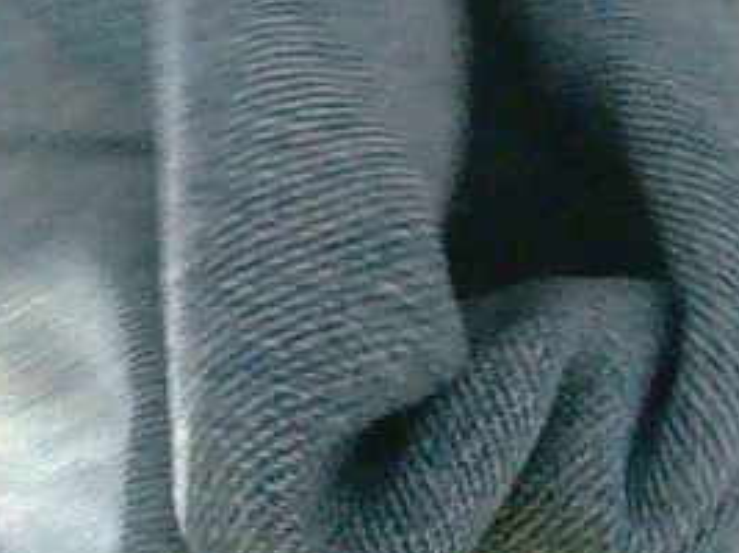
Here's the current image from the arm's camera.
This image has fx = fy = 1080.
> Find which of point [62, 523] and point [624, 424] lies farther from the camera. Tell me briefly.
Probably point [62, 523].
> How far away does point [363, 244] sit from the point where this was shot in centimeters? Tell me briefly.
Around 7.8 cm.
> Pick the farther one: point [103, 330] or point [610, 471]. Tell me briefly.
It would be point [103, 330].
